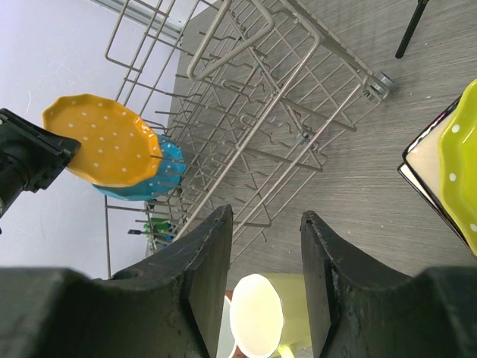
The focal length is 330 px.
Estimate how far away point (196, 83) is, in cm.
77.4
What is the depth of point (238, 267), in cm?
54.3
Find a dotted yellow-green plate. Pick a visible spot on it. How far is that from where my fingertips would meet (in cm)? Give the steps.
Where the fingertips would meet: pixel (265, 214), depth ~ 14.9 cm
Dotted yellow-green plate: pixel (117, 160), depth ~ 55.8 cm
Ahead = object depth - fingertip depth = 55.8 - 14.9 = 40.9 cm
Right of the fingertips ~ -26.2 cm
Down from the fingertips ~ -4.5 cm
Total distance = sqrt(ahead**2 + right**2 + down**2) = sqrt(40.9**2 + (-26.2)**2 + (-4.5)**2) = 48.8 cm
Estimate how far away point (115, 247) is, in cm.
86.3
